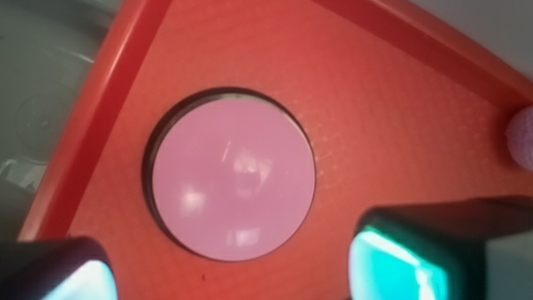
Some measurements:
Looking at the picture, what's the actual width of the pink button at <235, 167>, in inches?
2.7 in

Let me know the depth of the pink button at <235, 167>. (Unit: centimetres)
13.6 cm

